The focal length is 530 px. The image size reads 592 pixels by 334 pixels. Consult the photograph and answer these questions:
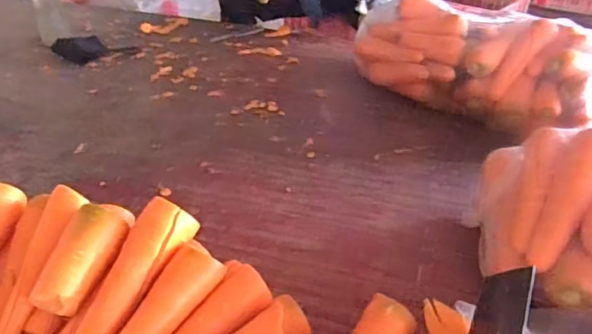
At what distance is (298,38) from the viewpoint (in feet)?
4.69

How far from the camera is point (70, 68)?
1.26 metres

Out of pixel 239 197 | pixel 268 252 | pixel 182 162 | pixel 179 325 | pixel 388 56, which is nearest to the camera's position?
pixel 179 325

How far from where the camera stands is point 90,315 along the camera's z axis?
0.56 meters

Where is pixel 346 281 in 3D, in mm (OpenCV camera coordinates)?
(67, 152, 689)

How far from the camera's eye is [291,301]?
0.59 meters

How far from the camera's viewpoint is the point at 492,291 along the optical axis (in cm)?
45.5

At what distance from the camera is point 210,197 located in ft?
2.79

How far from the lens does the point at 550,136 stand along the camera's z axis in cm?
65.0

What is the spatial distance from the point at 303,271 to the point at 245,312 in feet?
0.52

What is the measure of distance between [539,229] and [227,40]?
3.356 ft

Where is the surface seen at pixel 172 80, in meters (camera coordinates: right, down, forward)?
(-0.276, -0.191, 1.197)

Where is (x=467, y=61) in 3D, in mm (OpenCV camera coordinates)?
(316, -193, 966)

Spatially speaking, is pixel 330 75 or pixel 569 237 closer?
pixel 569 237

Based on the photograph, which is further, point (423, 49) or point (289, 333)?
point (423, 49)

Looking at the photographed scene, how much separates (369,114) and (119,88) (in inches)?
21.42

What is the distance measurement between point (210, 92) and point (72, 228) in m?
0.61

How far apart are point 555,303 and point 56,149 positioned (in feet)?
2.84

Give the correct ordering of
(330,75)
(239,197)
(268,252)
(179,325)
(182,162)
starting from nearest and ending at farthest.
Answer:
(179,325), (268,252), (239,197), (182,162), (330,75)

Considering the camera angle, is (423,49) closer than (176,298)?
No

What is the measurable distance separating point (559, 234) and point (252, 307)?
352mm

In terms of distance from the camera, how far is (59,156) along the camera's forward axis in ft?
3.19

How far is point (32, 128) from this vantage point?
1051mm
